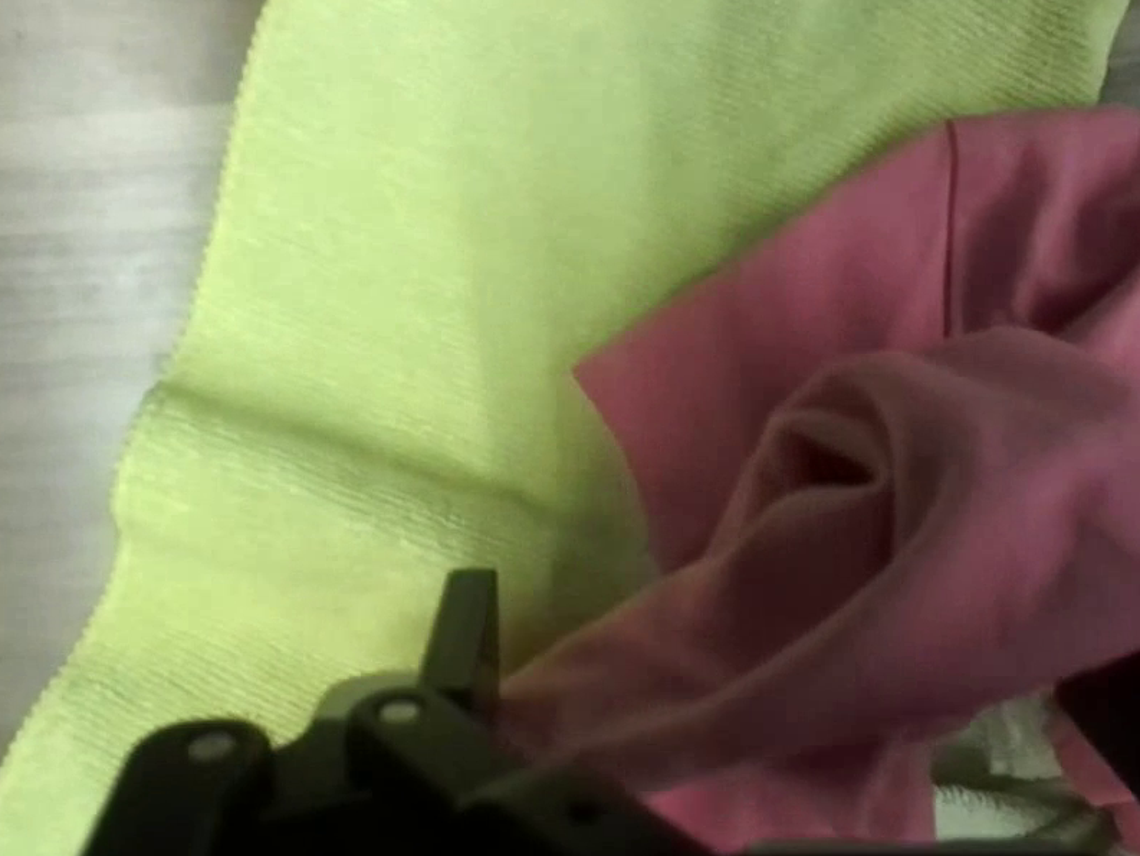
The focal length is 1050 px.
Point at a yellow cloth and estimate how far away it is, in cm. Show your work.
Pixel: (544, 117)
Edges: (226, 163), (641, 555)
Apparent size = √((641 − 226)² + (555 − 163)²) = 571 px
Real size ≈ 11.4 cm
Distance = focal length × real size / apparent size = 1050 × 11.4 / 571 = 21.0 cm
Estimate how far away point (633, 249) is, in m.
0.21
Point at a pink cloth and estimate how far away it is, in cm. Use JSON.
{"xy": [991, 419], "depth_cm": 15.2}
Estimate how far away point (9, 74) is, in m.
0.21
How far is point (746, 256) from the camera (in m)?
0.20
